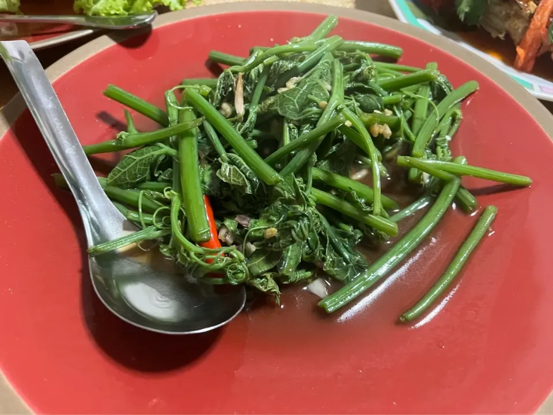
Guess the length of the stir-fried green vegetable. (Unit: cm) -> 18.6
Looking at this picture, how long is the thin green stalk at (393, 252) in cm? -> 7.2
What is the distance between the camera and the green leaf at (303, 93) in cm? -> 26.1
